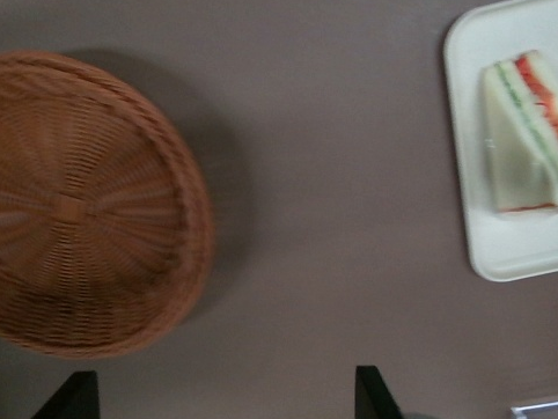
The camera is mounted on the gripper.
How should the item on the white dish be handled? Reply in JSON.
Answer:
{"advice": "Grip it gently so it isn't squashed and its layers stay together."}
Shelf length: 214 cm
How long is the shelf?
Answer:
The shelf is 214 cm long.
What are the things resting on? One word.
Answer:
Table
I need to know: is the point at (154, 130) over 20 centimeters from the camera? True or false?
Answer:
True.
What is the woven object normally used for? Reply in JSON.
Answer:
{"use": "holding or serving items such as bread or fruit"}
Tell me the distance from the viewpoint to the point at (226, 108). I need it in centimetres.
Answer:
42.7 centimeters.
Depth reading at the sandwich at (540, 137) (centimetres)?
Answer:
38.9 centimeters.
